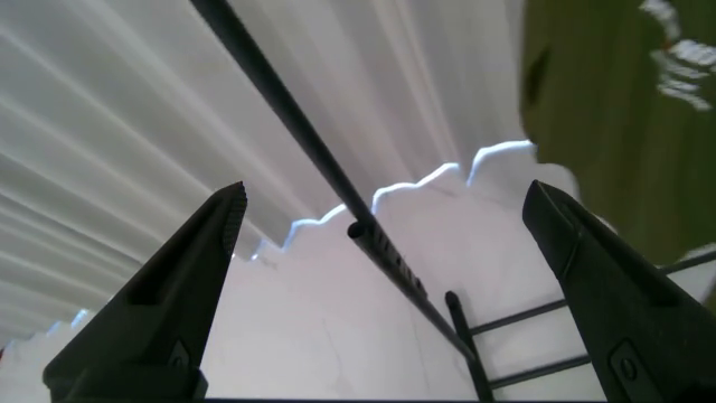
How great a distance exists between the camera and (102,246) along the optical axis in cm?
138.8

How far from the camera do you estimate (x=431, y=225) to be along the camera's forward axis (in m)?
1.259

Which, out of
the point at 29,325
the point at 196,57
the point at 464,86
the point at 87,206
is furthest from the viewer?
the point at 29,325

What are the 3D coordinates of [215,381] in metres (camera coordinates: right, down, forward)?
(-0.498, 0.635, 1.277)

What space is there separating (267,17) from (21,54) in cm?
58.9

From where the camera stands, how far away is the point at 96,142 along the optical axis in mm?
1051

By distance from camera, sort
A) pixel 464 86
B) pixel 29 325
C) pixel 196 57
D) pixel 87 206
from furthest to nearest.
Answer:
pixel 29 325 → pixel 87 206 → pixel 464 86 → pixel 196 57

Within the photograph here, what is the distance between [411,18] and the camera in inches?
35.54

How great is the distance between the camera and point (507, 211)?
116.8cm

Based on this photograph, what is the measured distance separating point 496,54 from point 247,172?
867 millimetres

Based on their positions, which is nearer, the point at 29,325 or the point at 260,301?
the point at 260,301

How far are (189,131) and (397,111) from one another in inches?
25.20

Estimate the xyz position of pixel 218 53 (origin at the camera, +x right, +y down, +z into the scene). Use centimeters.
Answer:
(-34.9, -38.1, 91.8)

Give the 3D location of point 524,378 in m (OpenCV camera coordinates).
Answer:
(0.420, 0.439, 0.895)

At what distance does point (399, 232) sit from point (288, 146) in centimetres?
49.1

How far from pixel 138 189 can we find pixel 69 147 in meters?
0.218

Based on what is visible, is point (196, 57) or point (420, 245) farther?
point (420, 245)

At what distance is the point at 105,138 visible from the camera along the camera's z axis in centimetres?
104.5

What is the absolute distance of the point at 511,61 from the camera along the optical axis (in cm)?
101.1

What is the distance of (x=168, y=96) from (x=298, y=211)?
2.087 ft

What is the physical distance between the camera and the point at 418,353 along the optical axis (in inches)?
40.93

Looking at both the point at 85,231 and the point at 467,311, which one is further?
the point at 85,231

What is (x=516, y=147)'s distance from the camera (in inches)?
50.43
